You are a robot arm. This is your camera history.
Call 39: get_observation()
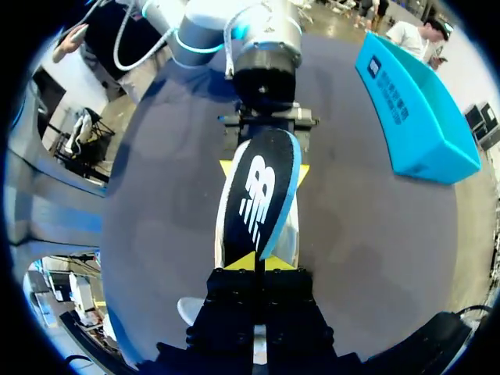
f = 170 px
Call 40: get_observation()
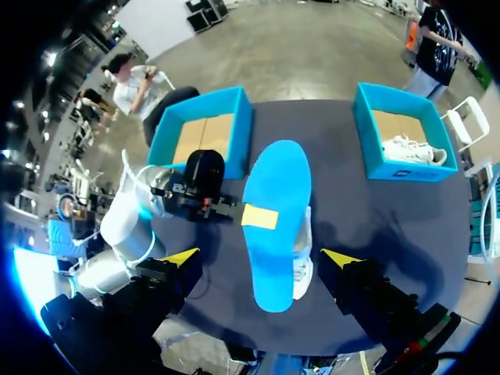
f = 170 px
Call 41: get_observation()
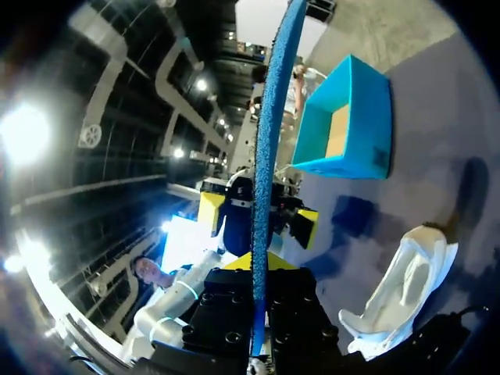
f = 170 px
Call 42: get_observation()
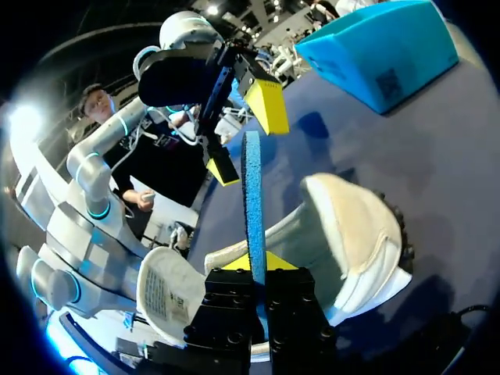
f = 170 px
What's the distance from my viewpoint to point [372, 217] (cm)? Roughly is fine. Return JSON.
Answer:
{"answer_cm": 6}
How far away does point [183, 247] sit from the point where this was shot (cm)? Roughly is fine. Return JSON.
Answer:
{"answer_cm": 189}
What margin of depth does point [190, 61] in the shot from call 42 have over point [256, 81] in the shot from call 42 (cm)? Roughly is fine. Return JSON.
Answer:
{"answer_cm": 2}
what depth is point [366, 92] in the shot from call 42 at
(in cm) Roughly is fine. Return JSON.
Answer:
{"answer_cm": 18}
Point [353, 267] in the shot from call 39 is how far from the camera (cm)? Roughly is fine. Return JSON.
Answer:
{"answer_cm": 21}
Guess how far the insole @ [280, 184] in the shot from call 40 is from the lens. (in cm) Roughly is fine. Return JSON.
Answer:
{"answer_cm": 21}
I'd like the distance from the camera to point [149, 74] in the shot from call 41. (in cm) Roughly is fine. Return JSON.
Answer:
{"answer_cm": 319}
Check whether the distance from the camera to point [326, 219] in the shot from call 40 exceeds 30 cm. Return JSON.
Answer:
{"answer": true}
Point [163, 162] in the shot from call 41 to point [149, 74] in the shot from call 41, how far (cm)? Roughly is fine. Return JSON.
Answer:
{"answer_cm": 359}
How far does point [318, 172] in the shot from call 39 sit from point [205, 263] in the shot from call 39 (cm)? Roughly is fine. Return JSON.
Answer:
{"answer_cm": 23}
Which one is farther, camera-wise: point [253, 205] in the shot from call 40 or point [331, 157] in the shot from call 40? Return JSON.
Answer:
{"answer": "point [331, 157] in the shot from call 40"}
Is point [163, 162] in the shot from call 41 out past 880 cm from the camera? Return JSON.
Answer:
{"answer": false}
